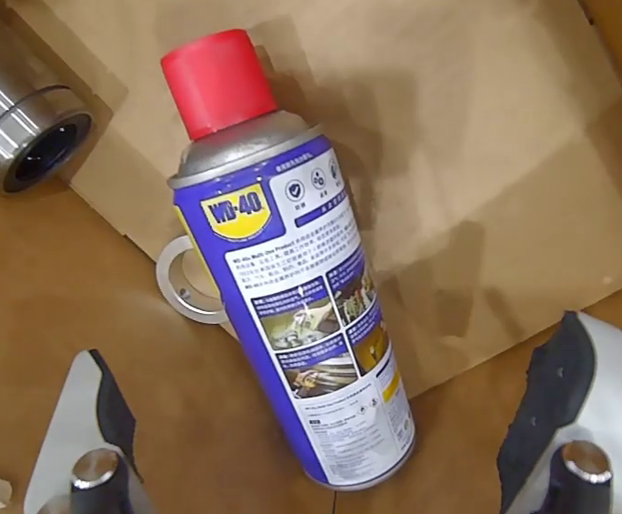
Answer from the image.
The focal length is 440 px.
### Check: pixel (581, 10) nearer than 9 centimeters to camera?
no

### Say the depth of pixel (552, 499).
about 6.2 centimeters

### What's the distance from my viewpoint to pixel (413, 314)?
about 22.2 centimeters

### Which of these two is further from the camera: pixel (549, 408), pixel (120, 163)?
pixel (120, 163)

### Tell me the distance from the viewpoint to pixel (141, 423).
about 18.2 centimeters

